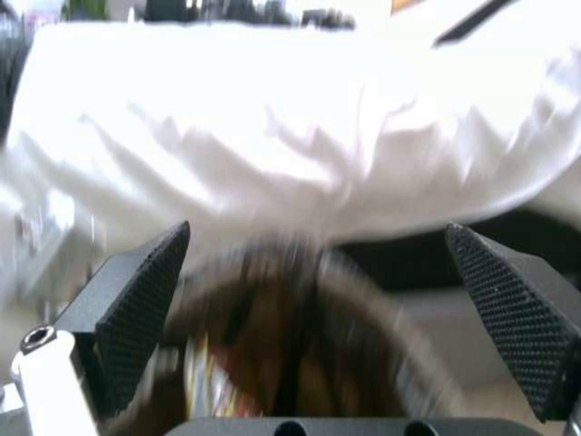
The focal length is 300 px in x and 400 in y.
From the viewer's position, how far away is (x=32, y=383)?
60 millimetres

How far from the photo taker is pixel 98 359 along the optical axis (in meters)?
0.070

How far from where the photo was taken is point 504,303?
90 millimetres

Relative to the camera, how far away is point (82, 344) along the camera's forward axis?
0.069 m

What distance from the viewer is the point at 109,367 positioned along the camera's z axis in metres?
0.072

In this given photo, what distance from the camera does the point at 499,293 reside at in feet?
0.301

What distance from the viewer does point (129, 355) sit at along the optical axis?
81 mm

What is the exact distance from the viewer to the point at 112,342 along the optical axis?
73mm

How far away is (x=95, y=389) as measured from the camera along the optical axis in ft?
0.236
